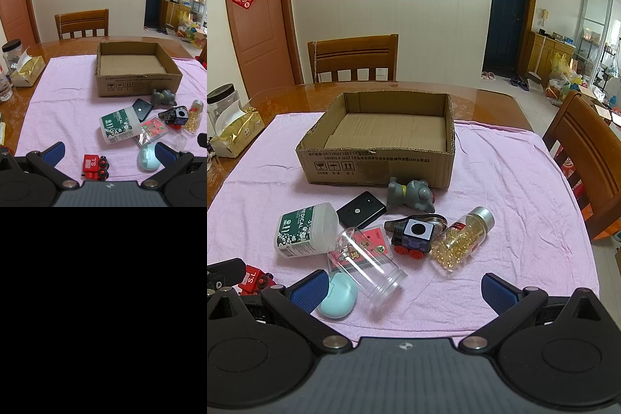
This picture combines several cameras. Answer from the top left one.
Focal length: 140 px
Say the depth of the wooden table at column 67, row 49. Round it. Roughly 0.64 m.
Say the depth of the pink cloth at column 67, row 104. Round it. Roughly 0.39 m.
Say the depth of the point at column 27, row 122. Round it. Roughly 0.35 m.
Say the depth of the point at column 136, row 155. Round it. Roughly 0.28 m.
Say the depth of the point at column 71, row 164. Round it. Roughly 0.27 m.
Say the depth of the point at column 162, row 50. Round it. Roughly 0.47 m.
